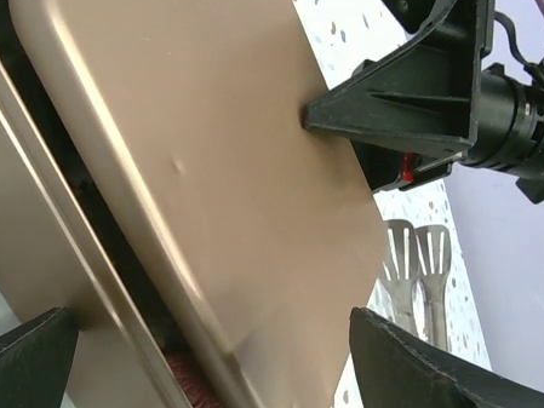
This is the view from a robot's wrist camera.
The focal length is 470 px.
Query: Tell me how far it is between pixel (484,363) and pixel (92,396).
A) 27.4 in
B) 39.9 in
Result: A
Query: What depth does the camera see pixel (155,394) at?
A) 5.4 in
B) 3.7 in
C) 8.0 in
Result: A
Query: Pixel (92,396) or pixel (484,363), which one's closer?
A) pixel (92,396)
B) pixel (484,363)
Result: A
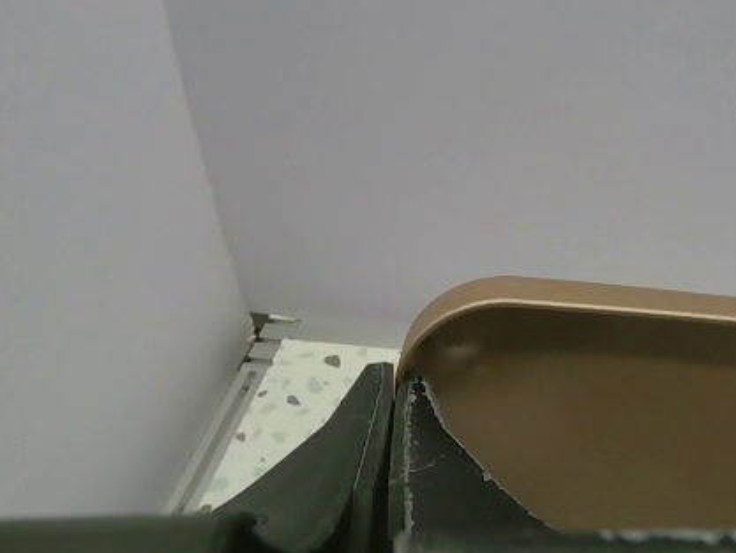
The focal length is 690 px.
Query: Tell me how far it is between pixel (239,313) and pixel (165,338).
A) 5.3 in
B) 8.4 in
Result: A
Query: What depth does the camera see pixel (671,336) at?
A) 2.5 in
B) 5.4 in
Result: B
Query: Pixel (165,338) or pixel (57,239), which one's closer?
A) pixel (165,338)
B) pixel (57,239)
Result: B
